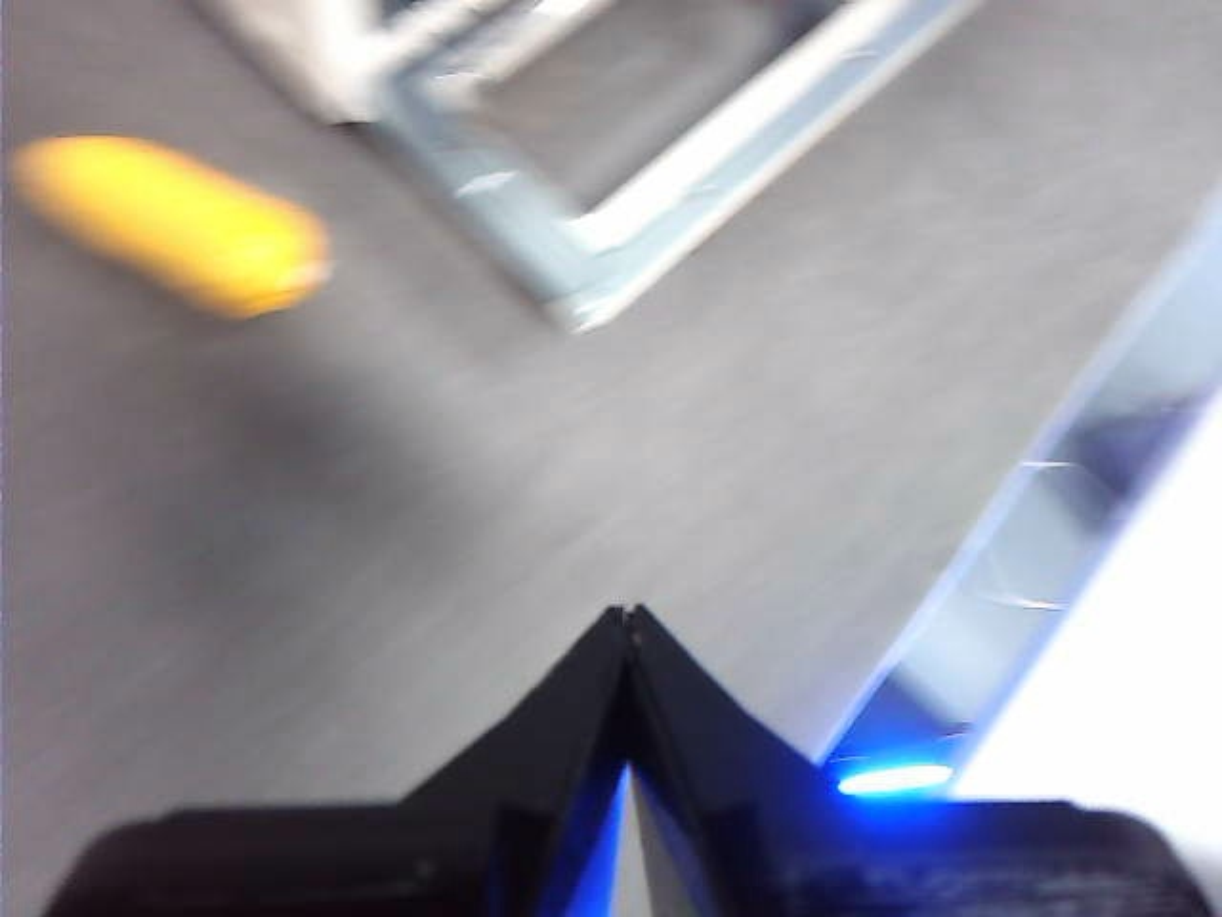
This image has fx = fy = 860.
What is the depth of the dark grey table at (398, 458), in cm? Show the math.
Physical span ≈ 46.3 cm
Edge pixels: (14, 458), (1020, 458)
Apparent span = 1020 − 14 = 1006 px
Distance = focal length × physical span ÷ apparent span = 860 × 46.3 ÷ 1006 = 39.6 cm
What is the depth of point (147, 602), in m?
0.36
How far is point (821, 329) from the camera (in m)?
0.45
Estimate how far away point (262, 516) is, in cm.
37.6
